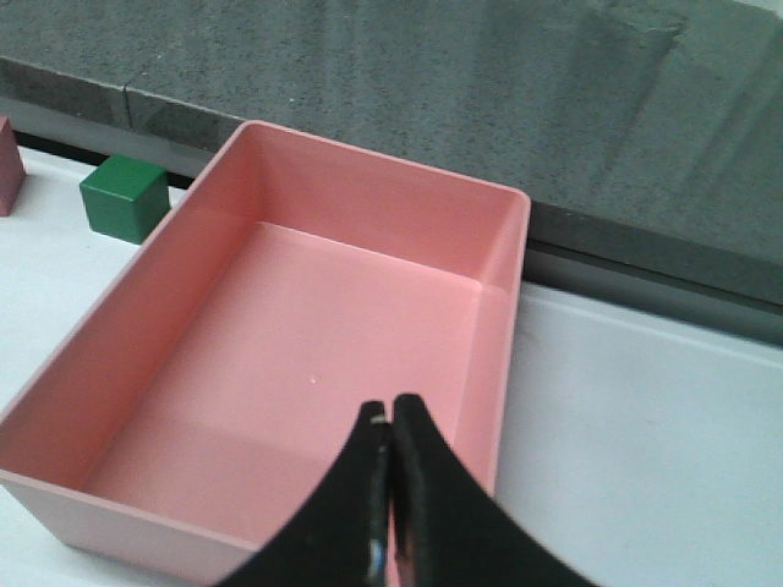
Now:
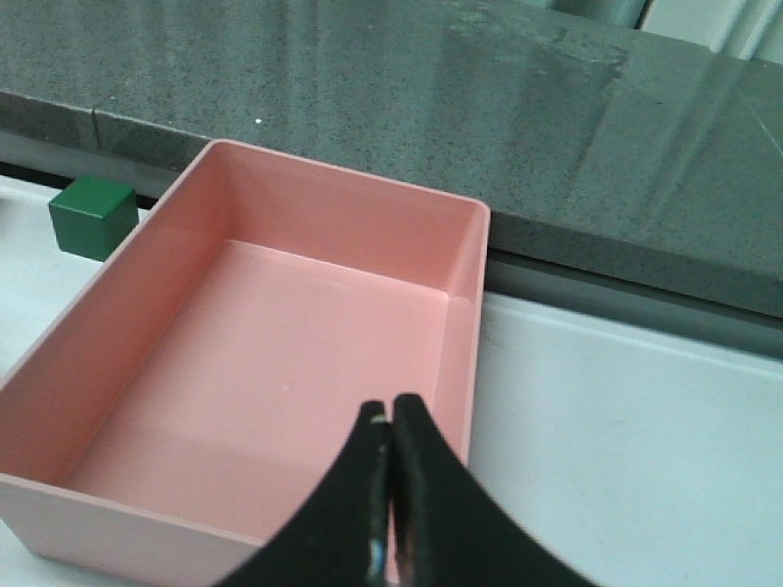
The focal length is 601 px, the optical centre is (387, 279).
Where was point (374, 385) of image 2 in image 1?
[402, 379]
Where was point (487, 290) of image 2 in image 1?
[525, 280]
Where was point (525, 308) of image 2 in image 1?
[564, 300]
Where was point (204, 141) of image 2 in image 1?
[236, 122]
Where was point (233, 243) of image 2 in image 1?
[264, 226]
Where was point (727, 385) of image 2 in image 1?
[773, 389]
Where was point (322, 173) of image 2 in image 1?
[356, 157]
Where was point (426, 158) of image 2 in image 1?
[465, 141]
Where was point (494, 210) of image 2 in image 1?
[535, 200]
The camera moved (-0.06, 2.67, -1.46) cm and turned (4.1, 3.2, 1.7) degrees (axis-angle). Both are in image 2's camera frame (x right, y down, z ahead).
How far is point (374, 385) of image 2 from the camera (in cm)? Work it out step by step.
In image 1: (402, 379)
Lens distortion: small
Without the rotation = (402, 379) rotated by (-4.1, -3.2, -1.7) degrees = (372, 424)
Shift in y = 424 - 385 = 39 px
Pixels from centre = 424 - 279 = 145 px
Depth = (focal length * move down - pixels from centre * move ahead) / shift = (601 * 2.67 - 145 * (-1.46)) / 39 = (1604.67 - (-211.7)) / 39 = 1816.37 / 39 = 46.6 cm
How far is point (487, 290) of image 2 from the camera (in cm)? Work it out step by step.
In image 1: (525, 280)
Lens distortion: small
Without the rotation = (525, 280) rotated by (-4.1, -3.2, -1.7) degrees = (491, 319)
Shift in y = 319 - 290 = 29 px
Pixels from centre = 319 - 279 = 40 px
Depth = (focal length * move down - pixels from centre * move ahead) / shift = (601 * 2.67 - 40 * (-1.46)) / 29 = (1604.67 - (-58.4)) / 29 = 1663.07 / 29 = 57.3 cm
